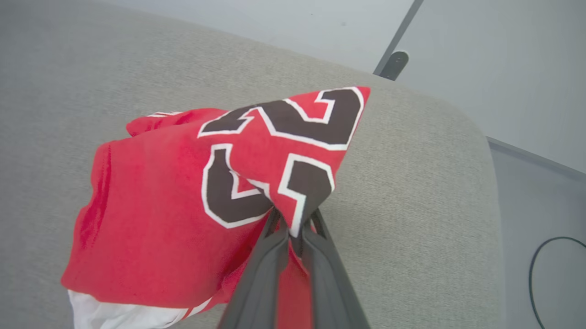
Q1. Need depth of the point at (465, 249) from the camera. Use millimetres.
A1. 245 mm.

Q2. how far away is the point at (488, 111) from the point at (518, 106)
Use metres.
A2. 0.063 m.

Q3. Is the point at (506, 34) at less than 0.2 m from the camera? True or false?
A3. False.

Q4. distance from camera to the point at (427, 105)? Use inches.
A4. 13.2 in.

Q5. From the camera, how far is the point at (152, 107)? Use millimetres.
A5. 251 mm.

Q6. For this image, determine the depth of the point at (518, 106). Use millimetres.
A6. 549 mm.

